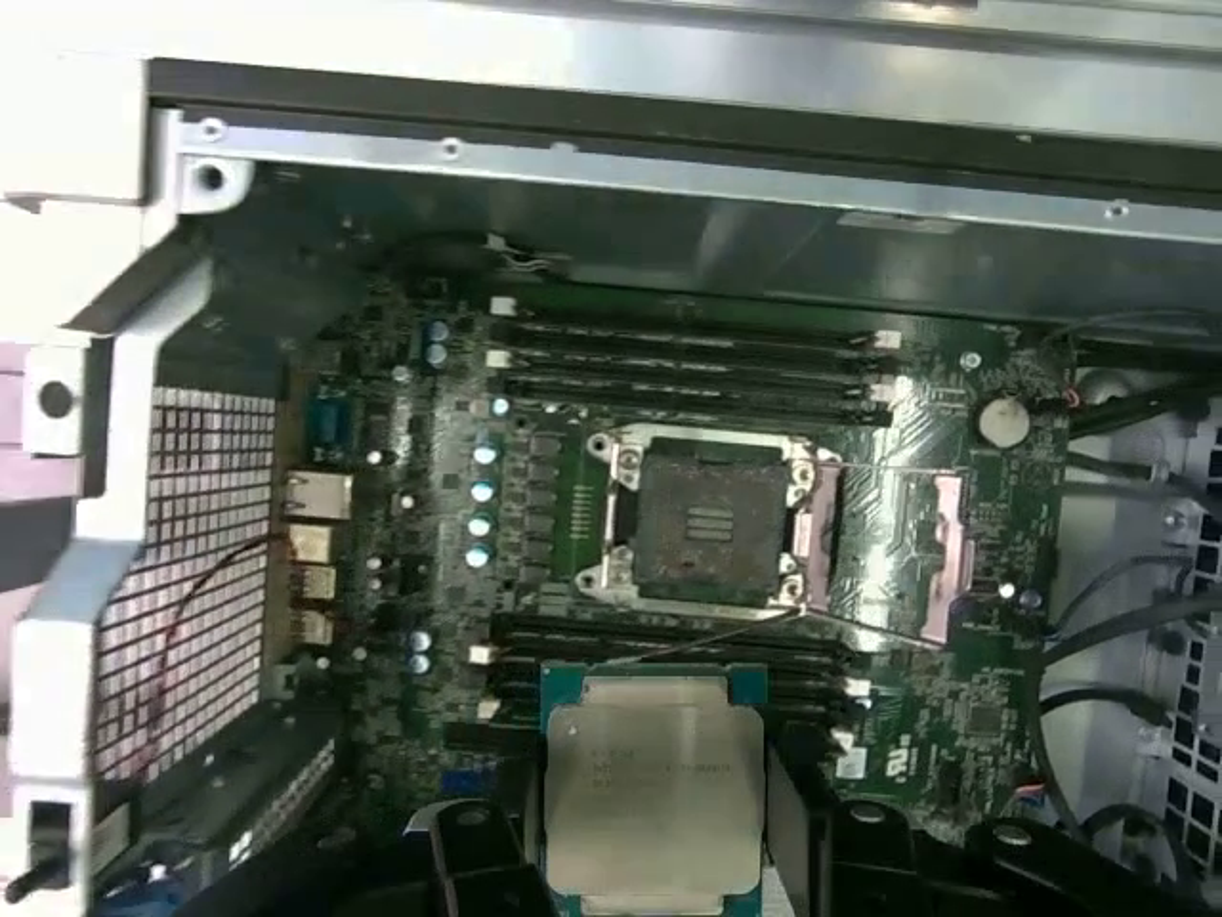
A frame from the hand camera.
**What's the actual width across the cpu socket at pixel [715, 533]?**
Approximately 8.7 cm.

